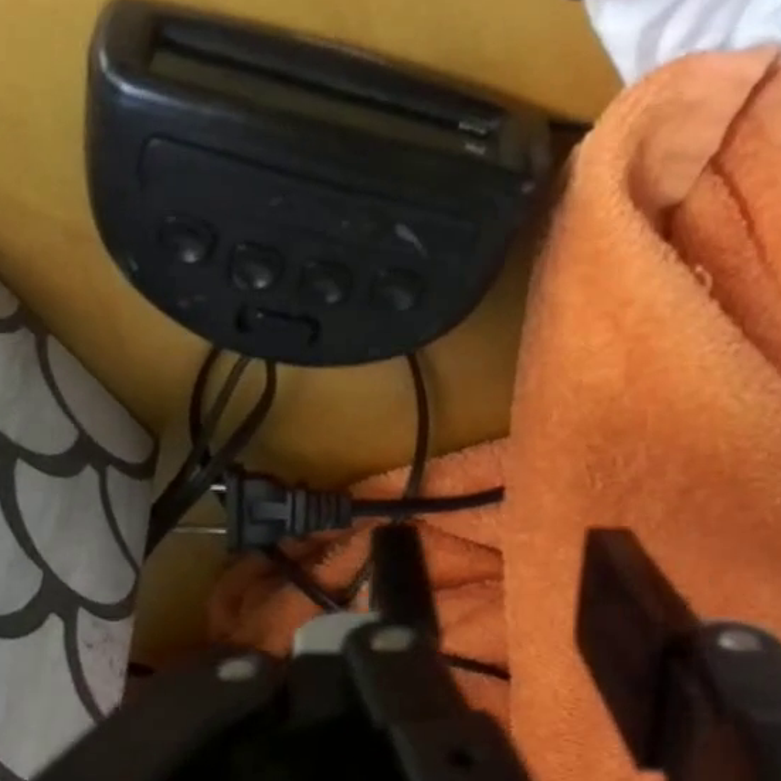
measured depth of the plug at 285,512: 298 millimeters
the black alarm clock radio at 315,184 width (real): 90 millimeters
